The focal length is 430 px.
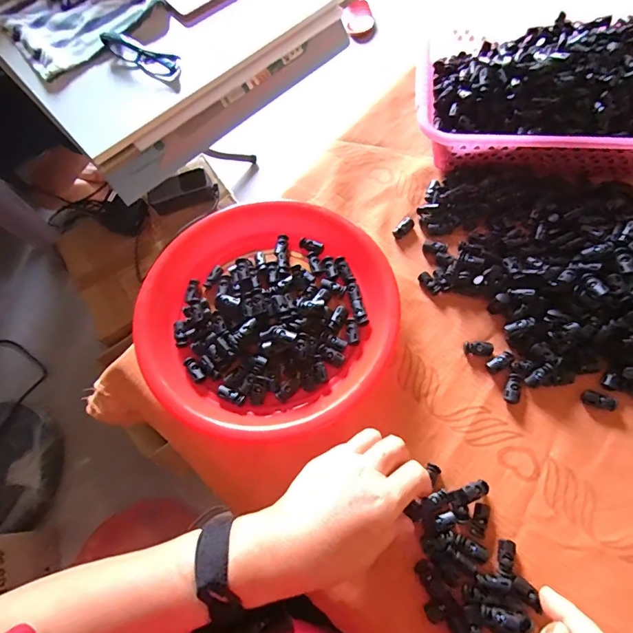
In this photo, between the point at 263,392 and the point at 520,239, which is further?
the point at 520,239

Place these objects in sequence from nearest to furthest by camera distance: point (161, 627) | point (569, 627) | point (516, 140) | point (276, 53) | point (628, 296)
point (569, 627) → point (161, 627) → point (628, 296) → point (516, 140) → point (276, 53)

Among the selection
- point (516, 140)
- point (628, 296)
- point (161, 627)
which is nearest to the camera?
point (161, 627)

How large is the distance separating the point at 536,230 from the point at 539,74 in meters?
0.158

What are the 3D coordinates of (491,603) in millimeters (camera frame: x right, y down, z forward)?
(137, 225, 335)

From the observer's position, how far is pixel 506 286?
43.1 cm

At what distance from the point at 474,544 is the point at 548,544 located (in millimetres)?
63

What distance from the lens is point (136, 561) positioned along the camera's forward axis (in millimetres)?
298

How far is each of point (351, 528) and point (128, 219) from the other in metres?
0.844

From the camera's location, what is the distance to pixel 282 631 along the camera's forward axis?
0.995ft

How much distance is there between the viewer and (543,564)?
1.148 feet

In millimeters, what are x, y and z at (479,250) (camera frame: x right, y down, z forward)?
(178, -72, 464)

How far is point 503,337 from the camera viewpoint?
433mm

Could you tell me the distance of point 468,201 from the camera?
48.4 centimetres

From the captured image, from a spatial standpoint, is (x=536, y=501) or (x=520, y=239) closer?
(x=536, y=501)

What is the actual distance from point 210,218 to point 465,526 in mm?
391

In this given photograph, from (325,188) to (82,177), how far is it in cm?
87.0

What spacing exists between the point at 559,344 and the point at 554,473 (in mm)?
118

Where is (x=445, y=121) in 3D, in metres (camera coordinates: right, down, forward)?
(0.150, -0.227, 0.496)

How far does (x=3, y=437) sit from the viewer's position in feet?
3.094

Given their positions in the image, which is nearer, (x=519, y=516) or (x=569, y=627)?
(x=569, y=627)

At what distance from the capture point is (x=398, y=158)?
536mm

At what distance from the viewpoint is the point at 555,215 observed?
1.500 feet
